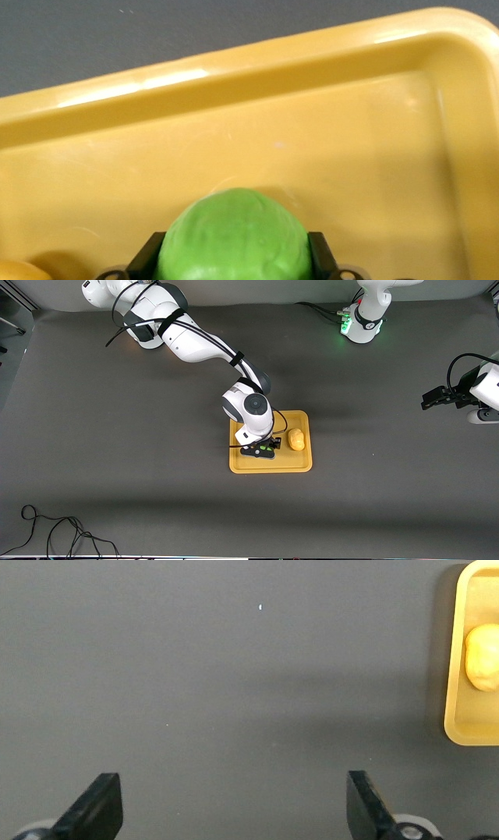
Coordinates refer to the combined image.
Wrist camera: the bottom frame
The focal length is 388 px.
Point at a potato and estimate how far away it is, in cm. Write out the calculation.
Location: (491, 658)
Endpoints: (491, 624), (491, 691)
Size in the image = 691 - 624 = 67 px
True size ≈ 9.0 cm
Distance = focal length * true size / size in the image = 388 * 9.0 / 67 = 52.1 cm
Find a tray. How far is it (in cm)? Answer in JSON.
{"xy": [460, 658], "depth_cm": 55.1}
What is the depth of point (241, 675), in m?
0.559
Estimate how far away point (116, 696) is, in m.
0.561
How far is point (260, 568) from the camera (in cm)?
53.2
